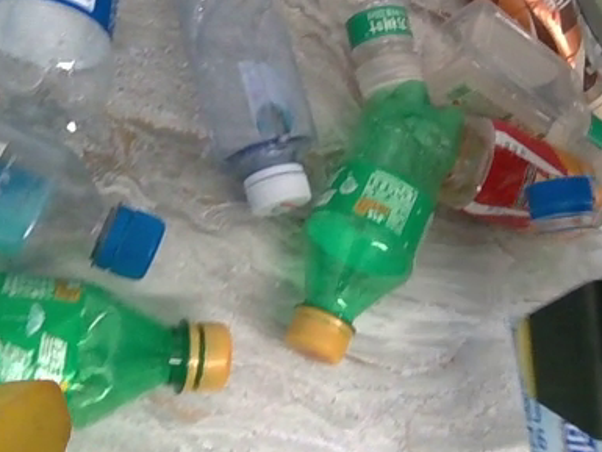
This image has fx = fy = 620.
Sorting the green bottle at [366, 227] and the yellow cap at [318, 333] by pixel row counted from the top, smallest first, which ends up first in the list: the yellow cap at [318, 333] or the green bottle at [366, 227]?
the green bottle

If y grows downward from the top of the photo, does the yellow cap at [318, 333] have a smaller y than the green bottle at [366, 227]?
no

